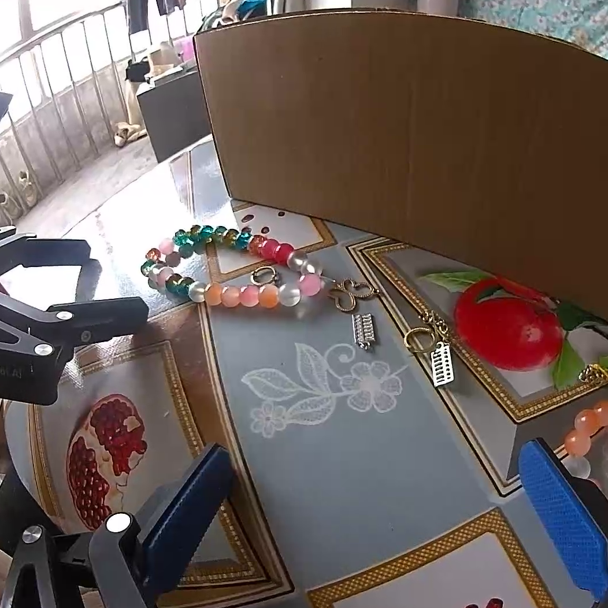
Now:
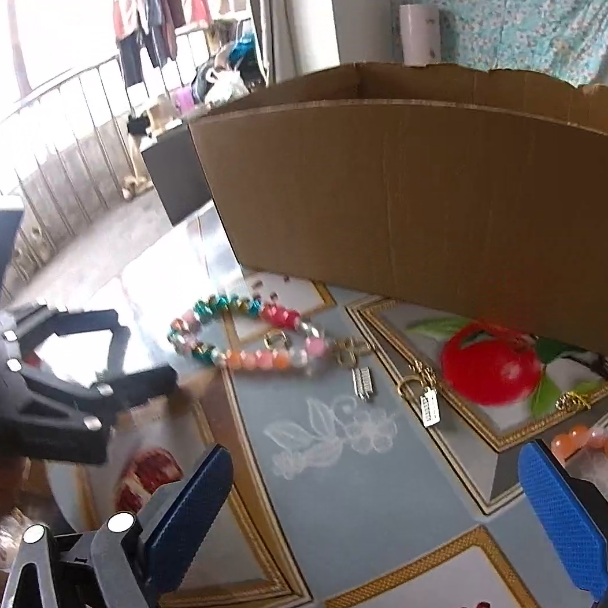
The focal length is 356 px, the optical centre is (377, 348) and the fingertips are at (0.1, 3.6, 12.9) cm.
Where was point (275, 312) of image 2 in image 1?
[266, 245]
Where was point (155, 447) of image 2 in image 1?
[116, 393]
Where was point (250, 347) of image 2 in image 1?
[234, 282]
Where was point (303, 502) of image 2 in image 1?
[284, 468]
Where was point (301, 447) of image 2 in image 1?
[286, 400]
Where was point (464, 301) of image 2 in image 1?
[482, 255]
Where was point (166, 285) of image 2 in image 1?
[146, 220]
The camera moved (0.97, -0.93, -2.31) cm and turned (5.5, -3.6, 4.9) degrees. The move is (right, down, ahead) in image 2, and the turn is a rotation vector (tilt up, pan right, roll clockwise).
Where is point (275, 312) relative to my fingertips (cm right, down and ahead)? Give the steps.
Same point in image 1: (266, 245)
Lens distortion: too large to triangulate
Estimated depth ≈ 18.9 cm
Right of the camera ≈ -5.6 cm
Down from the camera ≈ -2.0 cm
From the fingertips = (right, down, depth) − fingertips = (-5.6, -2.0, 18.9) − (0.1, 3.6, 12.9) = (-5.7, -5.6, 6.0) cm
If I closed now, would that point be between the fingertips? no
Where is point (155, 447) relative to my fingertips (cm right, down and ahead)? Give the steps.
Same point in image 1: (116, 393)
Lens distortion: too large to triangulate
Estimated depth ≈ 14.5 cm
Right of the camera ≈ -10.9 cm
Down from the camera ≈ 4.9 cm
From the fingertips = (right, down, depth) − fingertips = (-10.9, 4.9, 14.5) − (0.1, 3.6, 12.9) = (-11.0, 1.3, 1.6) cm
If I closed now, would that point be between the fingertips? no
